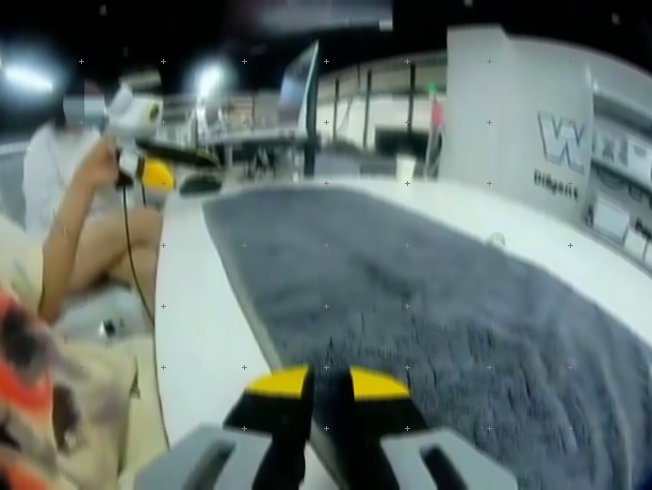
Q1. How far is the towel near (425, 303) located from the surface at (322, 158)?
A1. 243 cm

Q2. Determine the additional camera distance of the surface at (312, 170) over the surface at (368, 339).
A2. 65 cm

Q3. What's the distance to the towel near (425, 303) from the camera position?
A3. 18 cm

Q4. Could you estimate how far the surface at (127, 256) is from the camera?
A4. 55 cm

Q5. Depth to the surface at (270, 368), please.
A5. 12 cm

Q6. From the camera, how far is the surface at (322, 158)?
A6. 243 cm

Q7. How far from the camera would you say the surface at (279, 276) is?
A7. 21 cm

